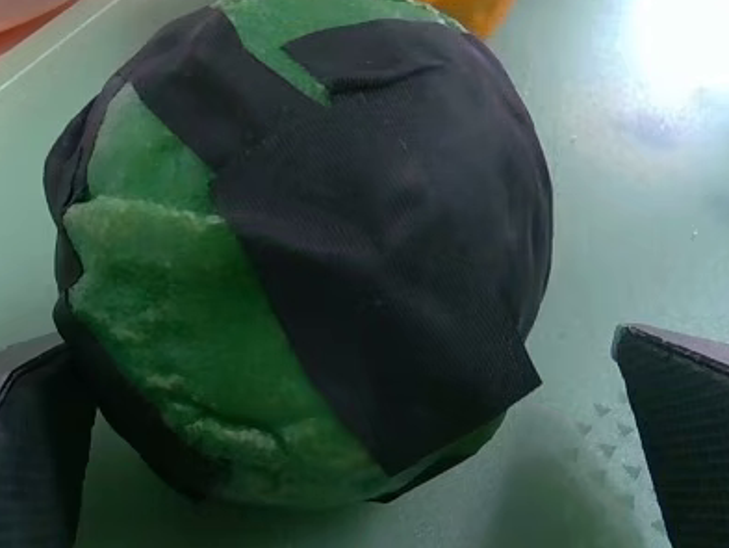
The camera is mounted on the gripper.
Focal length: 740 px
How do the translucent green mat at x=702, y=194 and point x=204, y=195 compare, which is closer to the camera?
point x=204, y=195

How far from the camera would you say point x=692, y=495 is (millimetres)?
87 millimetres

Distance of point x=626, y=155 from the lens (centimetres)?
17.6 centimetres

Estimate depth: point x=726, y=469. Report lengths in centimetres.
8.0 centimetres

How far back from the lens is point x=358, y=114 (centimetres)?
6.9 centimetres

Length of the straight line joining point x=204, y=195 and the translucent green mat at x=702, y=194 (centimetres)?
13.6 centimetres

